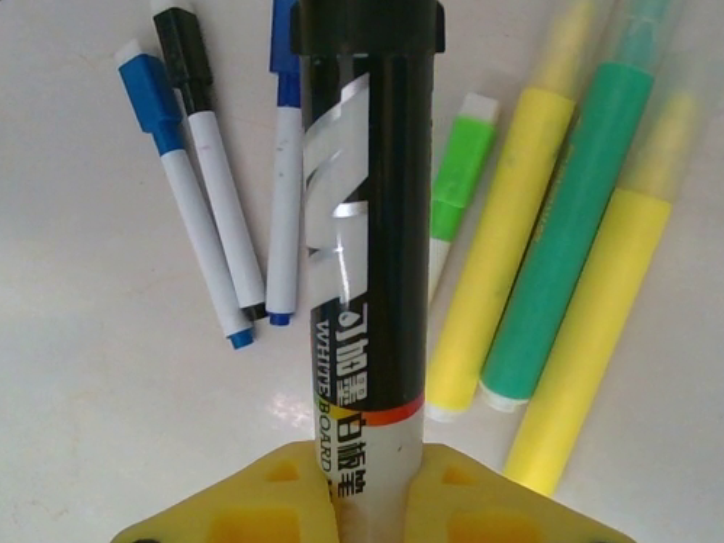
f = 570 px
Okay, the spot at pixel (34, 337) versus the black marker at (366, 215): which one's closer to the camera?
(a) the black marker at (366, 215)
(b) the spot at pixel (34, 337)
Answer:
a
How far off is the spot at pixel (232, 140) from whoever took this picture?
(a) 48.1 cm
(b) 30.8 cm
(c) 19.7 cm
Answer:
c
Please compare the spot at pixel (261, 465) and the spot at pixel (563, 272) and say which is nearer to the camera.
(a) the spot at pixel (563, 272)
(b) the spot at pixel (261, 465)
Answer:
b
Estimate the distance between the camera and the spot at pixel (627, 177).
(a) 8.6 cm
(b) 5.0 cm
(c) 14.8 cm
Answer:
c
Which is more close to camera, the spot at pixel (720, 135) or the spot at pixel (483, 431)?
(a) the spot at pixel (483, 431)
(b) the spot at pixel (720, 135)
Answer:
b
